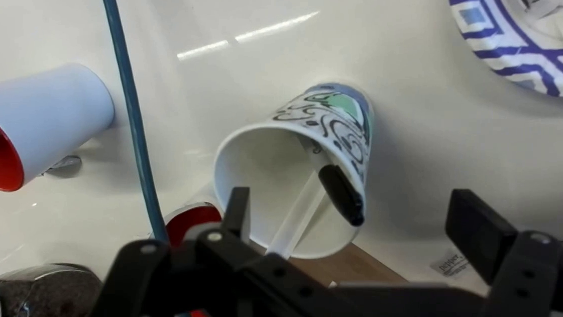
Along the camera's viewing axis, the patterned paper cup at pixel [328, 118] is two hundred two millimetres out.
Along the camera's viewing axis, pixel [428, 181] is two hundred eighty-nine millimetres out.
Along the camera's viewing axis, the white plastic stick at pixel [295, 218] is two hundred fourteen millimetres out.
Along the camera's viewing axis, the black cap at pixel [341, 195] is one hundred eighty-one millimetres out.
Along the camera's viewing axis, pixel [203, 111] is three hundred thirty-eight millimetres out.
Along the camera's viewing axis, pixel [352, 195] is one hundred eighty millimetres out.
